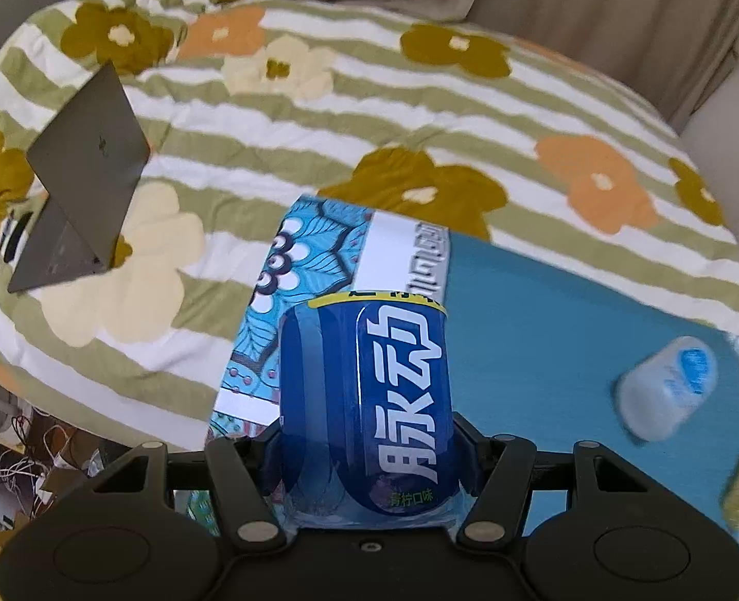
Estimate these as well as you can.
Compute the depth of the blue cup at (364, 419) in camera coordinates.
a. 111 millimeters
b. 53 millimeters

a

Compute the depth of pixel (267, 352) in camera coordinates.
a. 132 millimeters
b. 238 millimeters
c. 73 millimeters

b

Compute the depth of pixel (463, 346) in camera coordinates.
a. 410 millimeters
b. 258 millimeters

b

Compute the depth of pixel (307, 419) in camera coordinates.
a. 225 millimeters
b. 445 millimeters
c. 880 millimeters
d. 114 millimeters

d

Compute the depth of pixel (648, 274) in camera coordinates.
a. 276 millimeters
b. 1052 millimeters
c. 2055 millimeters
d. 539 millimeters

d

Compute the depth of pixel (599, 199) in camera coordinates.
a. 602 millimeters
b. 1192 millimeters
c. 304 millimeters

a

